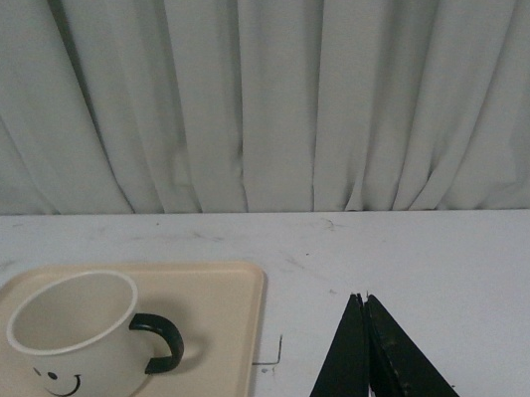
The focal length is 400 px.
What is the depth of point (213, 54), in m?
0.447
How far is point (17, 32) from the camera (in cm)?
43.8
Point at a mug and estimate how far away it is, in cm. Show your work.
Pixel: (77, 328)
Opposite edges: (58, 281), (130, 394)
Apparent size = sqrt((130 - 58)**2 + (394 - 281)**2) = 134 px
True size ~ 11.6 cm
Depth = focal length * true size / apparent size = 400 * 11.6 / 134 = 34.6 cm
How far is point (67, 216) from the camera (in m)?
0.616
